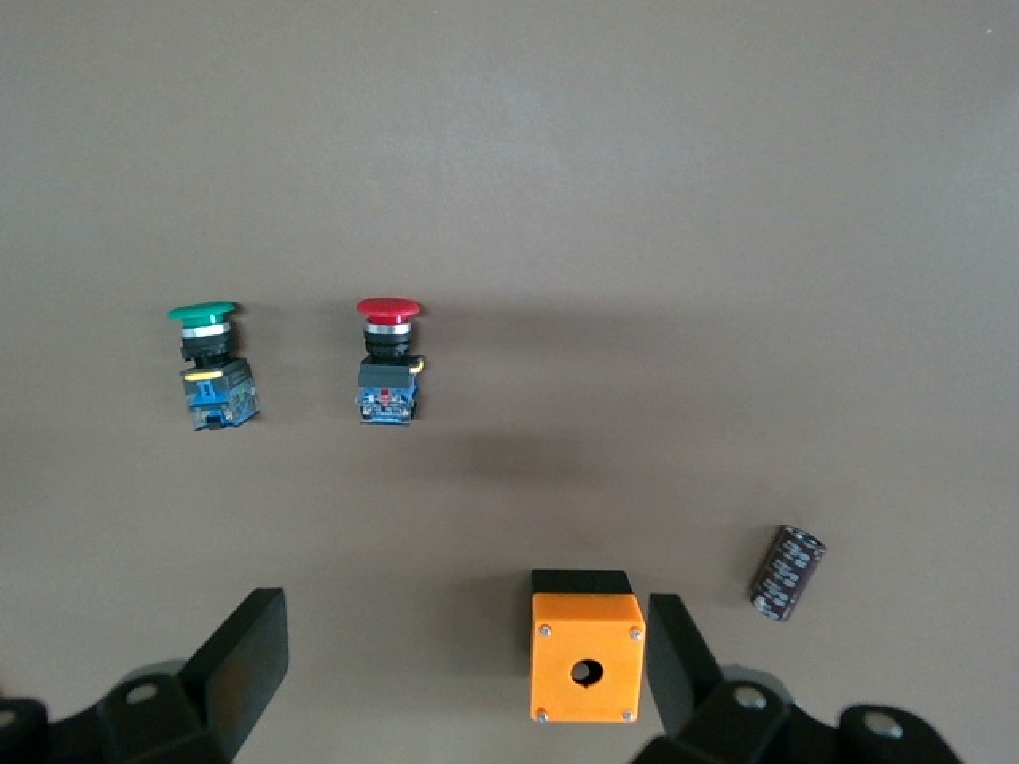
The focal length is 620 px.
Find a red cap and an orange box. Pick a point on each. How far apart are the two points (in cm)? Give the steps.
Red cap: pixel (387, 311), depth: about 37.5 cm
Orange box: pixel (585, 635), depth: about 39.8 cm
Difference in the image plane: about 24.1 cm
Depth difference = 39.8 - 37.5 = 2.3 cm
Distance = sqrt(difference in the image plane^2 + depth difference^2) = sqrt(24.1^2 + 2.3^2) = 24.2 cm
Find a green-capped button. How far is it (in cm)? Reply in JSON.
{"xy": [203, 314], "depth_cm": 37.3}
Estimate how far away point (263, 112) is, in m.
0.374
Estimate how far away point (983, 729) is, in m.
0.496
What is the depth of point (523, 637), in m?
0.469
